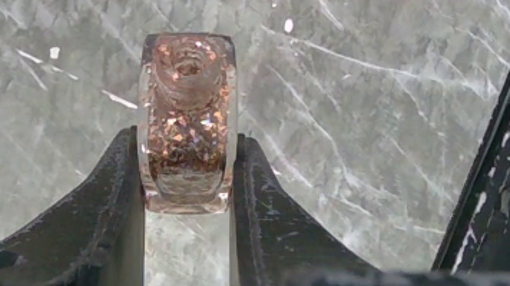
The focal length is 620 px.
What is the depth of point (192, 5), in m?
0.381
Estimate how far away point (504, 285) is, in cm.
3.5
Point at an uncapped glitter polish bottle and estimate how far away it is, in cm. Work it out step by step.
Location: (188, 119)
Edges: (139, 123), (235, 123)
Apparent size = 235 − 139 = 96 px
Real size ≈ 1.8 cm
Depth = focal length × real size / apparent size = 620 × 1.8 / 96 = 11.6 cm
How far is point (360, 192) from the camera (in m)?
0.362
